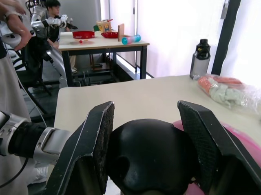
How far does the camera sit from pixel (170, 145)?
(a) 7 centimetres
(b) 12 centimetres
a
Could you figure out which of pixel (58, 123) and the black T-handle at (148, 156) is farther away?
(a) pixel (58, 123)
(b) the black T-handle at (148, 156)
a
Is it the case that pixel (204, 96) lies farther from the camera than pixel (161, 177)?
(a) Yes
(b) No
a
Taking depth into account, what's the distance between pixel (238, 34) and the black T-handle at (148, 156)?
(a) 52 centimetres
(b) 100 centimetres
b
